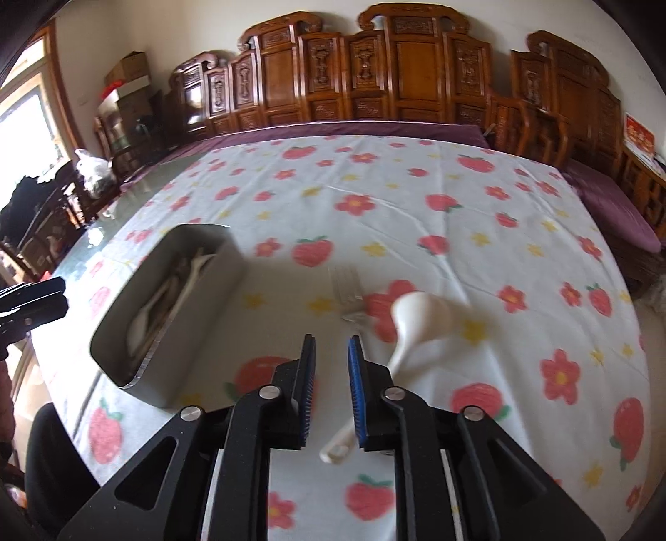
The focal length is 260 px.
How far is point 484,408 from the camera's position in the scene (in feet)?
0.517

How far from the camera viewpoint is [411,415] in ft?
0.224

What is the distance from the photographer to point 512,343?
7.35 inches

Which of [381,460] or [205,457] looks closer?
[205,457]

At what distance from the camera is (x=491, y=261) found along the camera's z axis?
0.251 metres

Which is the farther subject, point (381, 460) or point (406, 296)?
point (406, 296)

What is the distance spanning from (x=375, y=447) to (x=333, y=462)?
0.382 ft

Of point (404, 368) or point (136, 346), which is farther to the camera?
point (136, 346)

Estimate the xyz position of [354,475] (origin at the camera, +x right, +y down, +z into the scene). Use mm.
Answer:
(16, 139, 144)

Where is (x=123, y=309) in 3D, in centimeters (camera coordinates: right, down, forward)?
(-25.1, 3.5, 23.4)

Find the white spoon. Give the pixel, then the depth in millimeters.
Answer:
[421,321], 195 millimeters

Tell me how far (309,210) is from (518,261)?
28.8 cm

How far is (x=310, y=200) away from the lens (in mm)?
376

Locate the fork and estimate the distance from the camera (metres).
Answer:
(348, 291), 0.254 metres

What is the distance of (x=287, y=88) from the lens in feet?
3.456

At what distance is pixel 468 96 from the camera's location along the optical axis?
2.595ft

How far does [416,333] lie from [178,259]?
31.4 centimetres

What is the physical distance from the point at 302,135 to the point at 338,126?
0.167m

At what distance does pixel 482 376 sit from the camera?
175mm
